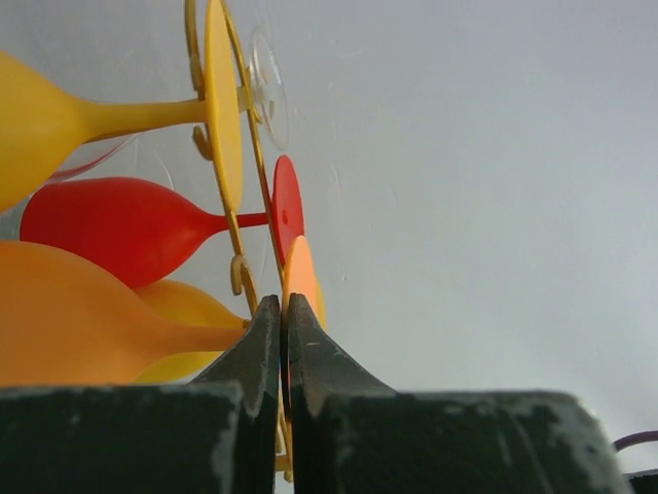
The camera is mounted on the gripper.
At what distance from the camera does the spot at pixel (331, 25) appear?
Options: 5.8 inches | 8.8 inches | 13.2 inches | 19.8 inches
19.8 inches
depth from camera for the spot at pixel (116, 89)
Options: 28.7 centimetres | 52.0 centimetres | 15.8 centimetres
52.0 centimetres
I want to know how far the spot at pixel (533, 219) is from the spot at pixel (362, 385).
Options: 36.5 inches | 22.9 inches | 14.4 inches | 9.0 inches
22.9 inches
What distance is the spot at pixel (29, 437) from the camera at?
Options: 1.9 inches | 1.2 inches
1.2 inches
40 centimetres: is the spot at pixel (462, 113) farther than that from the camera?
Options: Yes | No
Yes
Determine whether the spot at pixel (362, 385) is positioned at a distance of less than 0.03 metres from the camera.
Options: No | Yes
No
